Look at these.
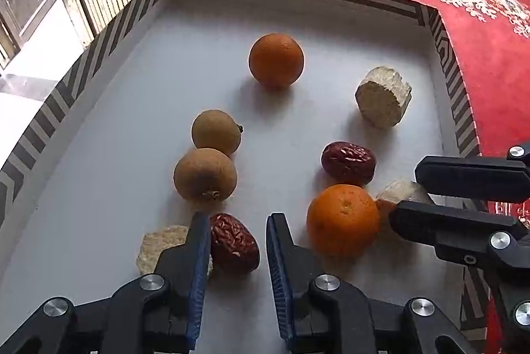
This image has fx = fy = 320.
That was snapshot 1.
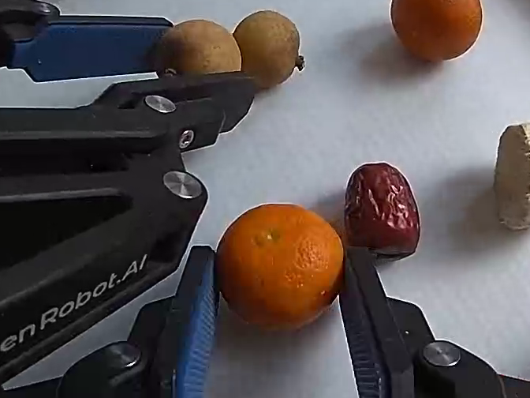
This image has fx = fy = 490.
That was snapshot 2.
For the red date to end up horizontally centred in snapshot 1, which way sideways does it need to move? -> left
